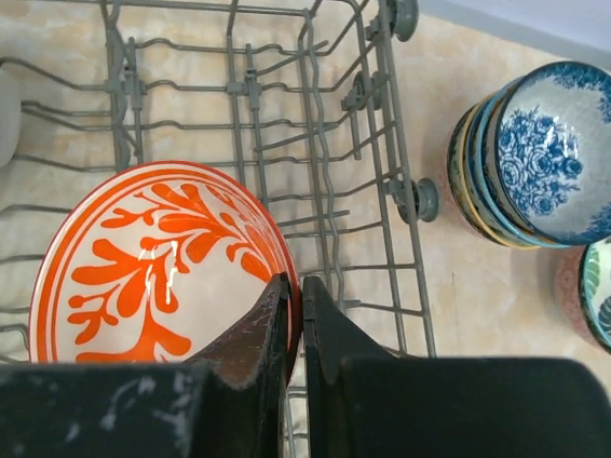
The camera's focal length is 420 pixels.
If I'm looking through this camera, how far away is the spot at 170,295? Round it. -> It's 18cm away.
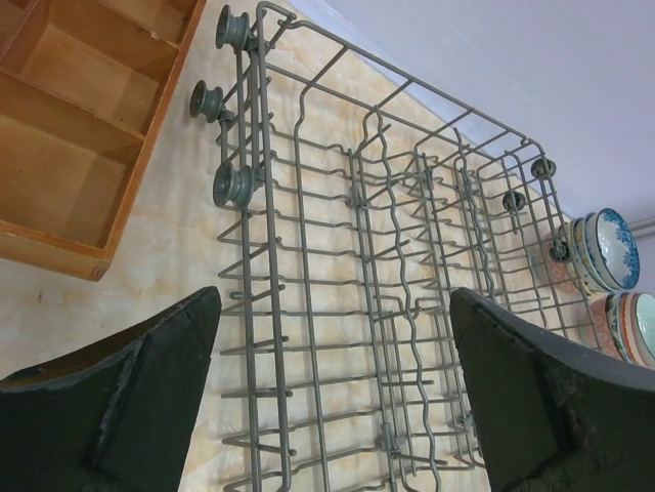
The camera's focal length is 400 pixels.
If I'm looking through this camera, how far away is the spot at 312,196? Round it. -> It's 39cm away.
